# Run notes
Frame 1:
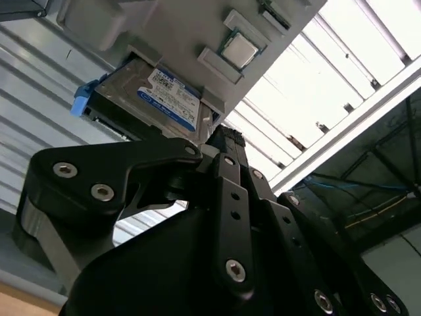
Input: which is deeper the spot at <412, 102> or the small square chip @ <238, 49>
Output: spot at <412, 102>
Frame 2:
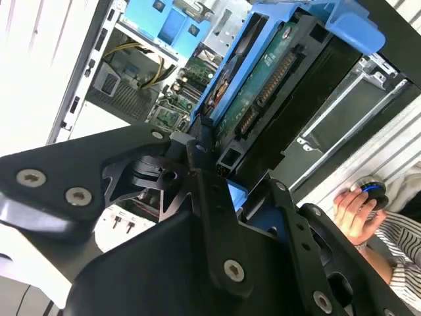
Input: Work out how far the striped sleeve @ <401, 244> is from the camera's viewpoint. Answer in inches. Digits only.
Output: 32.9
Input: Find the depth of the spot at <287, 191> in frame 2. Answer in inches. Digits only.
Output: 5.0
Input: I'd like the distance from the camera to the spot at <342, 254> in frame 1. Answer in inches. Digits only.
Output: 3.8
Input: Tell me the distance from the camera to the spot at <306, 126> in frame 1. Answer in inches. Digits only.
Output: 14.1
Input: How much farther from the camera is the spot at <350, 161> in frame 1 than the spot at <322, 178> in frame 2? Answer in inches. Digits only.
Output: 38.6
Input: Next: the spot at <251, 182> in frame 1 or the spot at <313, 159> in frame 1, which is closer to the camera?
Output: spot at <251, 182> in frame 1
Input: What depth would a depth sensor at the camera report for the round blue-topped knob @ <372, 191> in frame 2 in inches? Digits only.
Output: 22.4
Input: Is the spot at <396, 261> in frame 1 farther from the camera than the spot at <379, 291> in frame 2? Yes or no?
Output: Yes
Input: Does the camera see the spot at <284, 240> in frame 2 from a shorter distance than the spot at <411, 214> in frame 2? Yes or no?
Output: Yes
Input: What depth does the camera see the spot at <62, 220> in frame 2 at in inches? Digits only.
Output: 2.5
